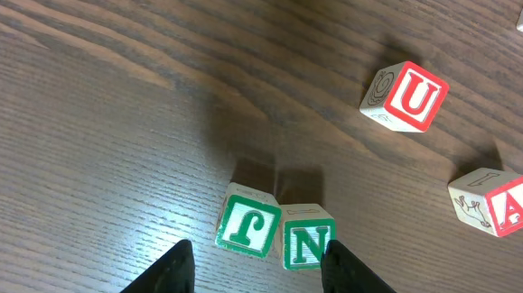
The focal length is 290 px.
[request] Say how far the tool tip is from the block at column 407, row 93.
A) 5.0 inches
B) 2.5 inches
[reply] A
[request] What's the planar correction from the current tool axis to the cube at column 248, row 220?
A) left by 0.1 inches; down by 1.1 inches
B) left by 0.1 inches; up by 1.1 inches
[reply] A
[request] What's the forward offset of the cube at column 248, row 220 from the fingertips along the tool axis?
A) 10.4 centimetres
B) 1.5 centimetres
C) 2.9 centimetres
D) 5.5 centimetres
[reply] D
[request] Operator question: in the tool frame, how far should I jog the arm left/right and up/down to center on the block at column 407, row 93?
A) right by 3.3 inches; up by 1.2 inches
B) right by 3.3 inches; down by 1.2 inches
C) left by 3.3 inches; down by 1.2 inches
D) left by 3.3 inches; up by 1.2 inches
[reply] A
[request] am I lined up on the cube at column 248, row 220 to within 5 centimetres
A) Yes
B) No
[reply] A
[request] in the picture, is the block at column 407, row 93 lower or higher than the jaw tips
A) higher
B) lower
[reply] A
